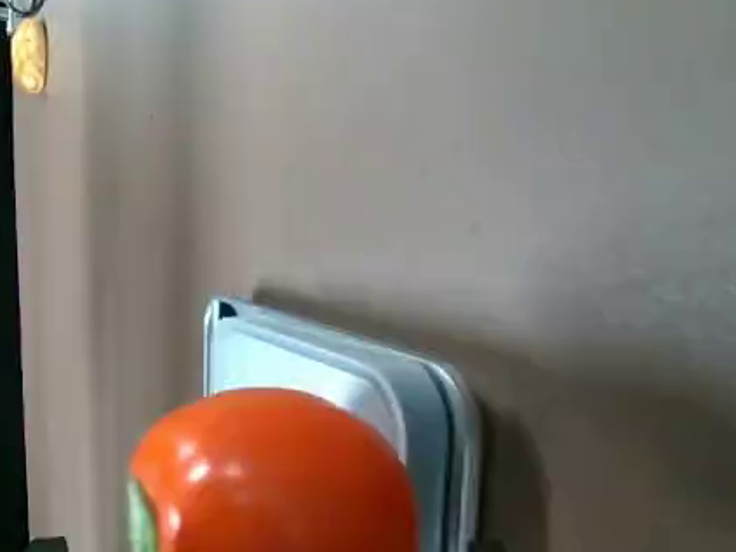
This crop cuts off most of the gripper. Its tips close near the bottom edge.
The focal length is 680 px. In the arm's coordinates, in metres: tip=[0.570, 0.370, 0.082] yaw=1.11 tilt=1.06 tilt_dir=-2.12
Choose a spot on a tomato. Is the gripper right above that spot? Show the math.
Tomato: pixel (275, 542)
Going straight down, the gripper lands at: (273, 545)
Offset right in the image ≈ 0.015 m
Offset up in the image ≈ 0.006 m
Image right, in the arm's axes = (cos(yaw), sin(yaw)) = (cos(1.11), sin(1.11)) = (0.445, 0.896)
Image up, in the arm's axes = (-sin(yaw), cos(yaw)) = (-0.896, 0.445)
Move = offset right × image right + offset up × image up = 0.015 × (0.445, 0.896) + 0.006 × (-0.896, 0.445) = (0.001, 0.016) m
New position = tip + move = (0.570, 0.370) + (0.001, 0.016) = (0.571, 0.386) m
Length of the move = √(0.001² + 0.016²) = 0.016 m
Lined up (within 0.02 m)? 0.016 < 0.02, so yes
